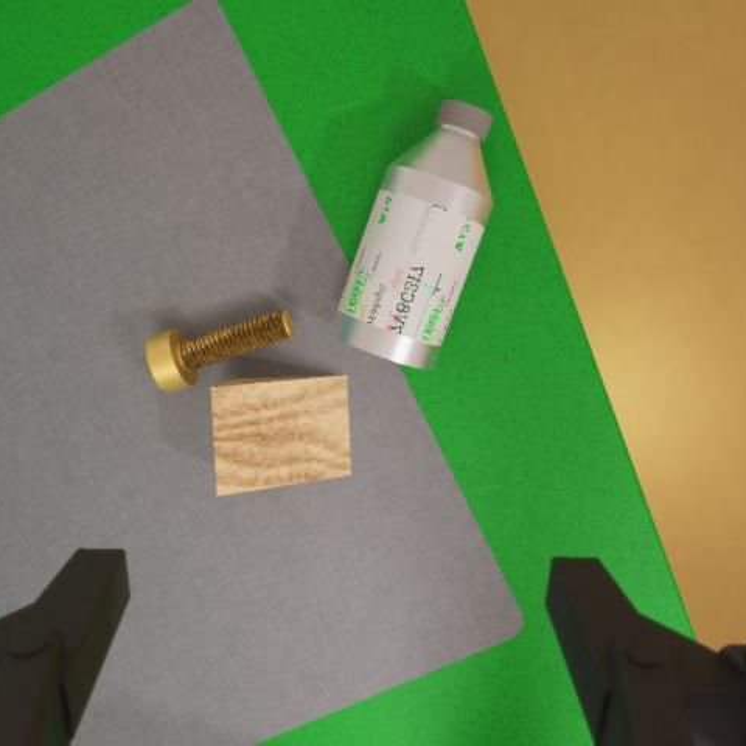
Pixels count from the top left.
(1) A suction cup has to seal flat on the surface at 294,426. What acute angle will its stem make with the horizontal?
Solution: 54 deg
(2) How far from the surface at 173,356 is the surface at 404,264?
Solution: 15.6 centimetres
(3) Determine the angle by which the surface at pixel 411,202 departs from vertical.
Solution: 73 deg
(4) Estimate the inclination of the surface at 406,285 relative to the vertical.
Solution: 84 deg
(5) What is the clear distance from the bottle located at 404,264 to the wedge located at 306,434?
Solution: 2.6 centimetres
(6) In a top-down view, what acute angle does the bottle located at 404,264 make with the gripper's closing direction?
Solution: 71 deg
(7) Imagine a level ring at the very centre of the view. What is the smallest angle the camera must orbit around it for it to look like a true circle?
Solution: 8 deg
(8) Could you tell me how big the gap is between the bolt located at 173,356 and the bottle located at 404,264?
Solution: 2.6 centimetres
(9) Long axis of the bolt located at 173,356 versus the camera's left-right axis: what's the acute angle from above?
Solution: 17 deg
